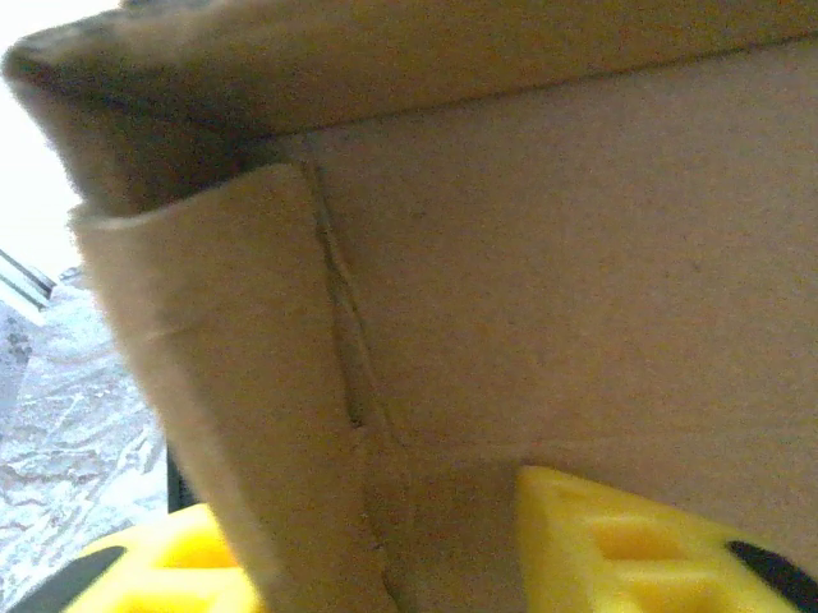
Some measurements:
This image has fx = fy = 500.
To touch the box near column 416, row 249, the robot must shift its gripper 0 in to the left, 2 in up and 0 in forward.
